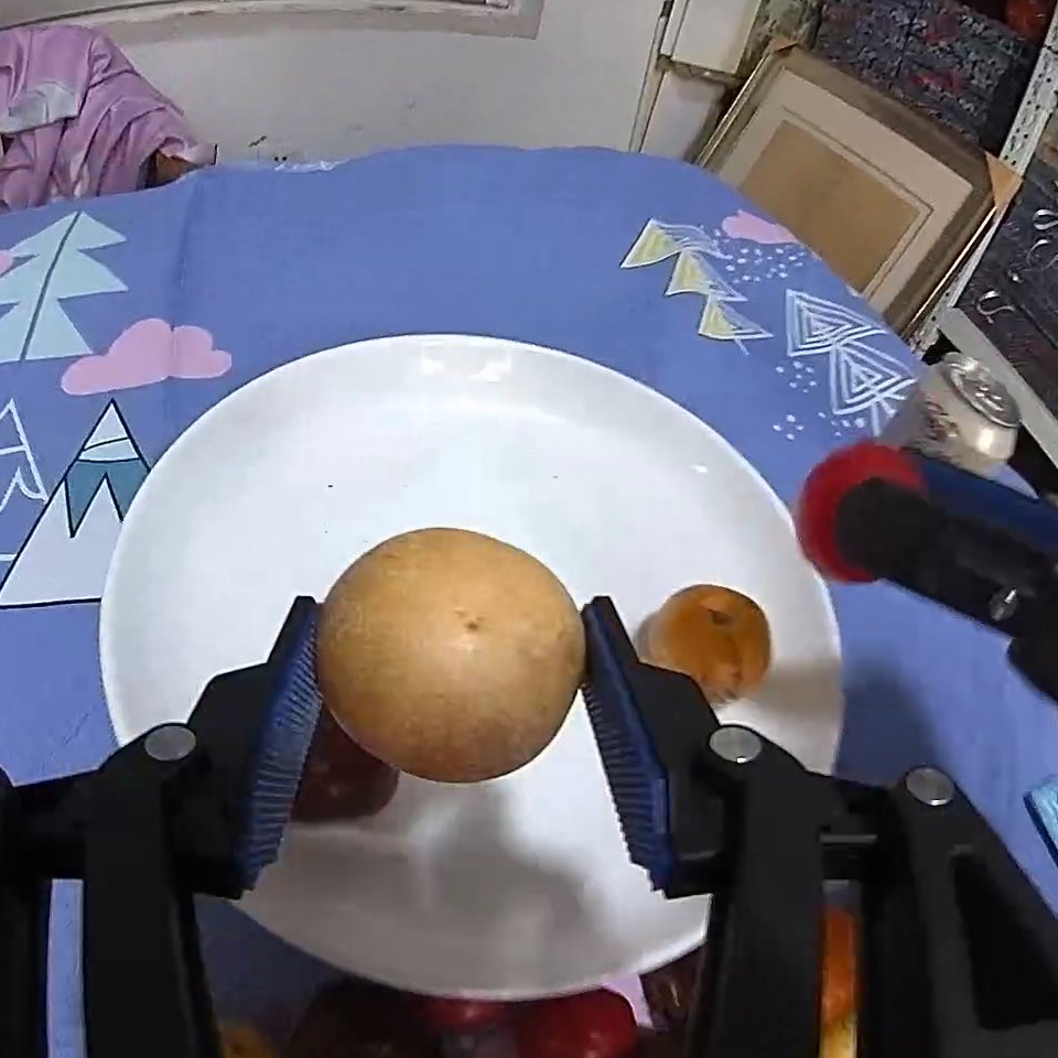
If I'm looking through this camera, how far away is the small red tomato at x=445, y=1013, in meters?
0.137 meters
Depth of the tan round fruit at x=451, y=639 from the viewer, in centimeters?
10.1 centimeters
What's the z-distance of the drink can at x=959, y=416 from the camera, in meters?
0.255 meters
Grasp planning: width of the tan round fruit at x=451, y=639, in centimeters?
4.4 centimeters
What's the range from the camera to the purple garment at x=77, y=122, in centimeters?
73.6 centimeters
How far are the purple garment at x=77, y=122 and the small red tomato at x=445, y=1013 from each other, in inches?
38.5 inches
